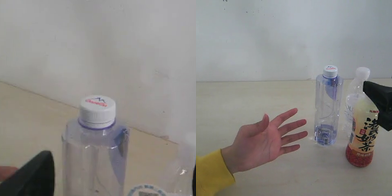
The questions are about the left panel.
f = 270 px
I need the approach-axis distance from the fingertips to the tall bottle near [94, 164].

Roughly 4.1 in.

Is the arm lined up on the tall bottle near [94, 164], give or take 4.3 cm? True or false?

false

